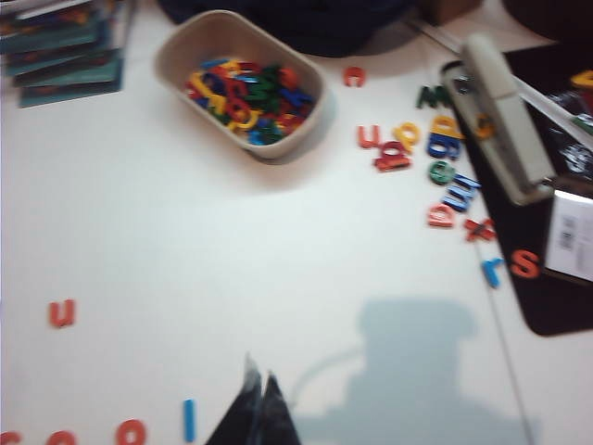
<question>What is the depth value of the surface at (44, 261) (centimetres)? Just the number.</question>
<answer>42</answer>
<question>Tell me the distance from the viewpoint to the surface at (56, 161). [centimetres] Just the number.</question>
<answer>47</answer>
<question>Measure the straight-line distance from the surface at (125, 369) to the surface at (8, 415). [centimetres] Just the number.</question>
<answer>11</answer>
<question>From where this photo was taken, how far away is the surface at (125, 369) (centimetres)? Just the number.</question>
<answer>37</answer>
